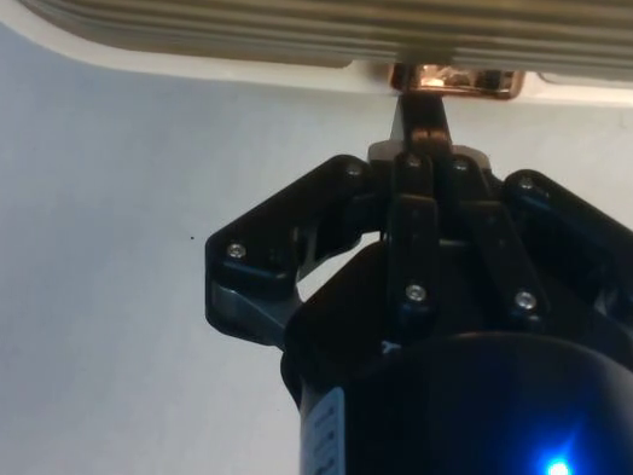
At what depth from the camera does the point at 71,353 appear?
44.5cm

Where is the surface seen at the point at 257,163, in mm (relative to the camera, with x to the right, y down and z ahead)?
(-32, -41, 404)

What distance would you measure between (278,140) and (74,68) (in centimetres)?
11.1

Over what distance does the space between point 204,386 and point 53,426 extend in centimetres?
9.9

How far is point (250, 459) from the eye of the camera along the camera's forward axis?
0.49m

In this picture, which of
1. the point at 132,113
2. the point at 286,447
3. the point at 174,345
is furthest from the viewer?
the point at 286,447

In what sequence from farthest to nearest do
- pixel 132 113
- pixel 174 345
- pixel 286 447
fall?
pixel 286 447
pixel 174 345
pixel 132 113

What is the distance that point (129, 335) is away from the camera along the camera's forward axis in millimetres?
443

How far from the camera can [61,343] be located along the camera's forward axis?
442 mm

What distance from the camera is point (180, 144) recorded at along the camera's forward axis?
397 millimetres

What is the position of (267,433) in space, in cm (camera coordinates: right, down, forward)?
(-3.2, 12.8, 48.1)

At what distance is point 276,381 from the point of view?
46.4cm

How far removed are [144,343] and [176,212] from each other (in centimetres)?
9.0

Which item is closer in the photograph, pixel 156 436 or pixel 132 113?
pixel 132 113

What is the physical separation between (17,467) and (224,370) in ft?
0.50

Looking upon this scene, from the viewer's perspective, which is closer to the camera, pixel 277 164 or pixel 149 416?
pixel 277 164

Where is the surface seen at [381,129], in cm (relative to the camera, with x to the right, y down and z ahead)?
(3.5, -5.8, 40.0)

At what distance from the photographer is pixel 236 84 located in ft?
1.25

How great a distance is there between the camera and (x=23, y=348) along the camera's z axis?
1.449ft

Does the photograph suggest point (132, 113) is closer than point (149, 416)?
Yes

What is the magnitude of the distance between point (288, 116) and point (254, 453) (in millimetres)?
230

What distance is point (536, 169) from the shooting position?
416 millimetres

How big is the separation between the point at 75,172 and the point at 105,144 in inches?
0.92
